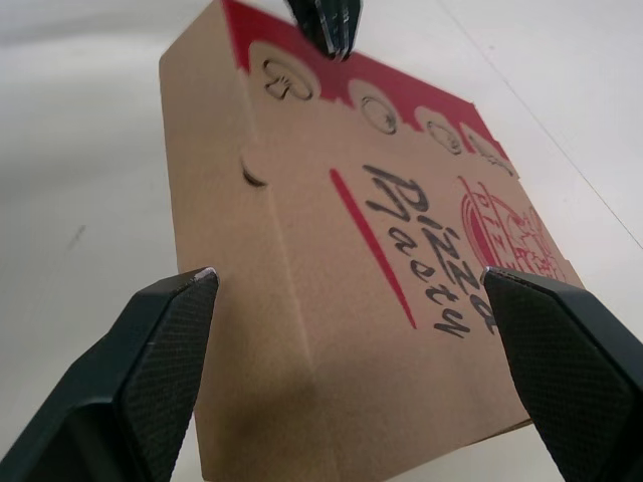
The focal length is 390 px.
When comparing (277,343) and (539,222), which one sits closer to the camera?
(277,343)

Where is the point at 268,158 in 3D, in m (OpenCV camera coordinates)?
(-0.016, -0.025, 0.116)

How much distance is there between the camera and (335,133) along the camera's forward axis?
141 millimetres

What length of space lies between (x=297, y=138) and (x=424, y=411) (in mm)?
89

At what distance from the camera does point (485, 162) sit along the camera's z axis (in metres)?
0.225

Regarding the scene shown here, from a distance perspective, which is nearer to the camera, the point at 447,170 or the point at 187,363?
the point at 187,363

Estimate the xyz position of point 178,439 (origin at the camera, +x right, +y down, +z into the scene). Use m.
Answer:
(-0.027, 0.037, 0.072)

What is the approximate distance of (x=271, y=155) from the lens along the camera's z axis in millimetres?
117

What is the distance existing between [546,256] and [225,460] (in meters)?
0.180

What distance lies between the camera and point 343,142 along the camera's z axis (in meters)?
0.141

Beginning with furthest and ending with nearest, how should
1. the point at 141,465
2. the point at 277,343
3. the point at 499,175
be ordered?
the point at 499,175, the point at 277,343, the point at 141,465

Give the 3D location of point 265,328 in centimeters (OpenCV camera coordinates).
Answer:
(-1.4, 2.1, 9.6)

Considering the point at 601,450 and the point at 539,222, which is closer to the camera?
the point at 601,450

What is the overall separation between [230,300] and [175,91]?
90mm

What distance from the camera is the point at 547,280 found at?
3.23 inches

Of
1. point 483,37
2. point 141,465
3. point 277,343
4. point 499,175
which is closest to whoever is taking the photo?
point 141,465

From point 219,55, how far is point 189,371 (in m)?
0.109

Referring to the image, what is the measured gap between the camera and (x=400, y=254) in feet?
0.427

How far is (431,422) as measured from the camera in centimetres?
10.1

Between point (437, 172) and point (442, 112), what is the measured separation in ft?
0.203

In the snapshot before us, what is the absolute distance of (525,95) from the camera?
0.349 metres

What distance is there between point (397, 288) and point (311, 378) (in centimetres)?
4.3

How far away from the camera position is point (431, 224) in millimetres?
153
